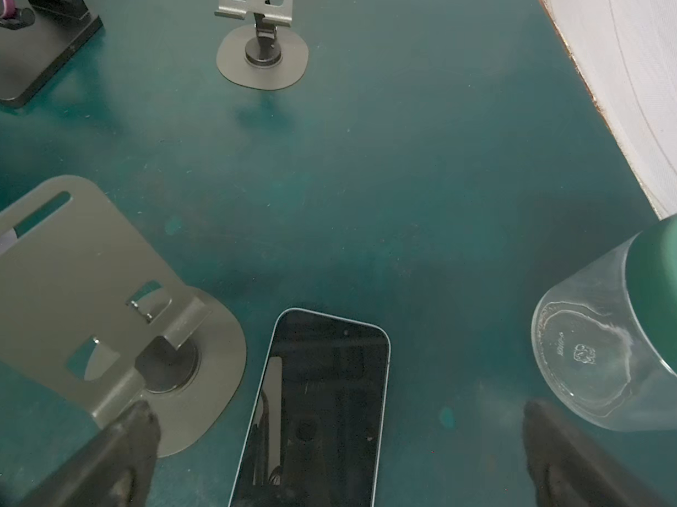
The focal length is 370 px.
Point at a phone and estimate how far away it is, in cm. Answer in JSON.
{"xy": [302, 494], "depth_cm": 19.0}
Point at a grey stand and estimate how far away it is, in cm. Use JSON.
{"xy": [53, 301], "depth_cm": 13.6}
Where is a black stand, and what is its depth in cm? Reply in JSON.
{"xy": [12, 61], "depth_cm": 30.4}
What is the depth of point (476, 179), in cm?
31.0
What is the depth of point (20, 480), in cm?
18.3
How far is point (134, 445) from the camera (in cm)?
8.9
